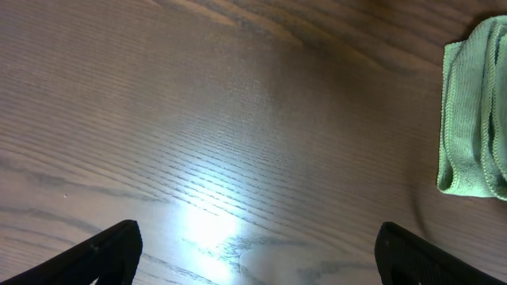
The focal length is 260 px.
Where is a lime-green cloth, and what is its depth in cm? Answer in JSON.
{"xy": [472, 165], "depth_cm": 23.3}
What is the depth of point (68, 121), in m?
0.253
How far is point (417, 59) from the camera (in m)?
0.228
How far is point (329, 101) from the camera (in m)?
0.237
